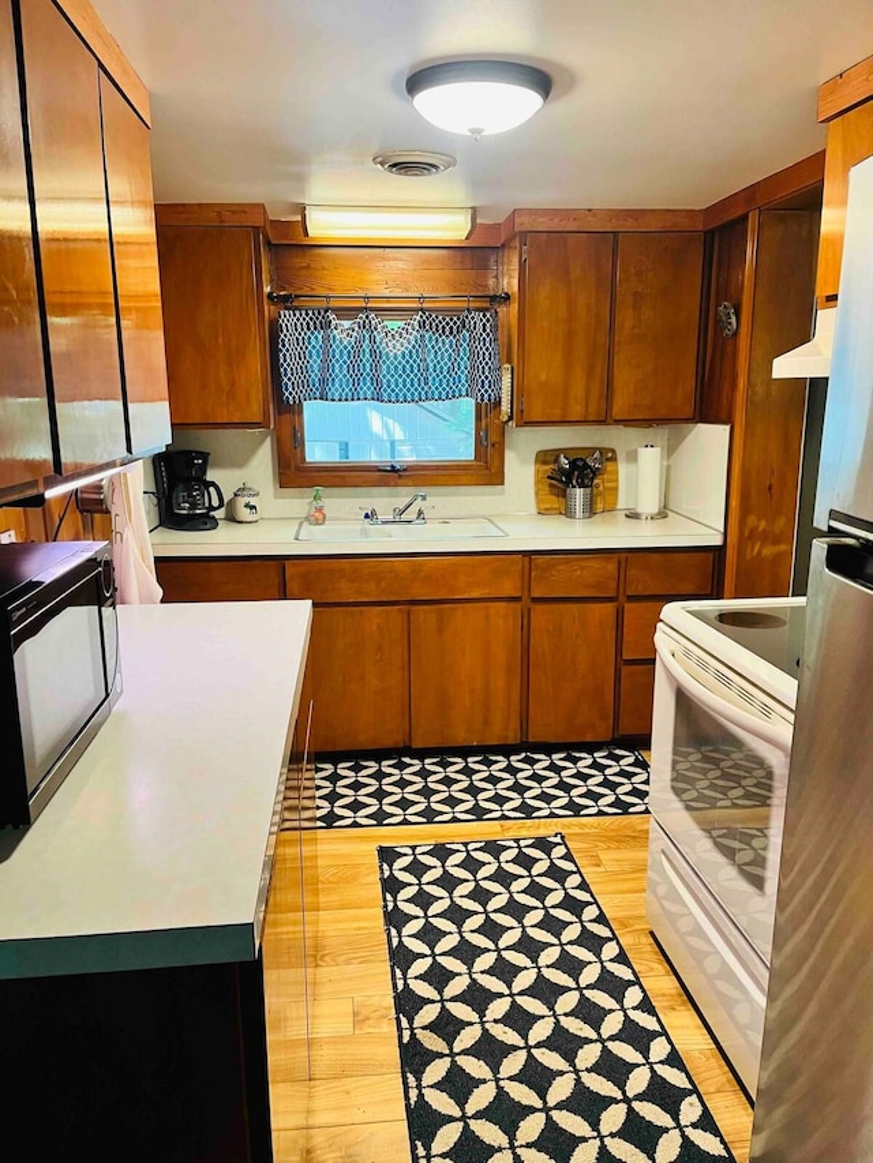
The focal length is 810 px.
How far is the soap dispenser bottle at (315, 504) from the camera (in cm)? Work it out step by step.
Opposite edges: (316, 488), (316, 525)
Real size ≈ 16.5 cm
Size in pixels = 525 - 488 = 37 px
Distance = focal length * real size / size in pixels = 810 * 16.5 / 37 = 361.2 cm
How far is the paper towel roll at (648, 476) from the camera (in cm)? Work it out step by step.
Opposite edges: (649, 444), (649, 515)
Real size ≈ 31.6 cm
Size in pixels = 515 - 444 = 71 px
Distance = focal length * real size / size in pixels = 810 * 31.6 / 71 = 360.5 cm
